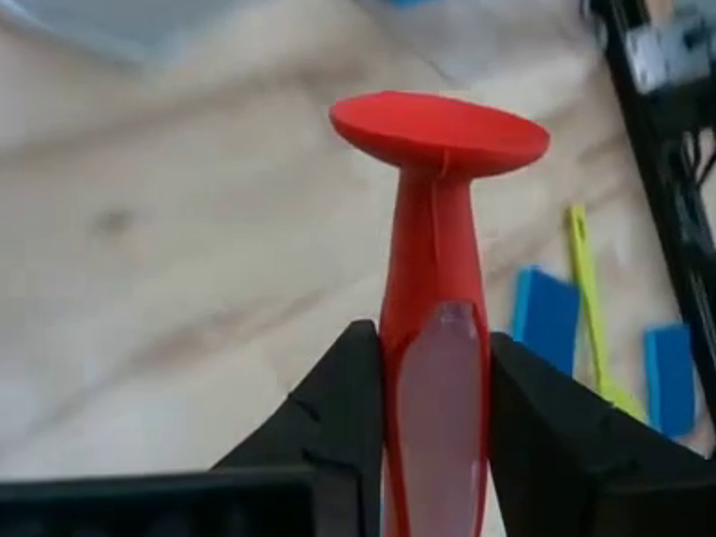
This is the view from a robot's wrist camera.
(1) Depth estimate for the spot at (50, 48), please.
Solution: 10.9in
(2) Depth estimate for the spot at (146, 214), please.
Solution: 11.8in
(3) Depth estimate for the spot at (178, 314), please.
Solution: 12.0in
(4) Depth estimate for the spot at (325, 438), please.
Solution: 2.6in
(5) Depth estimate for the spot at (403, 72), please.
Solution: 15.9in
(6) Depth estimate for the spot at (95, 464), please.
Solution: 11.0in
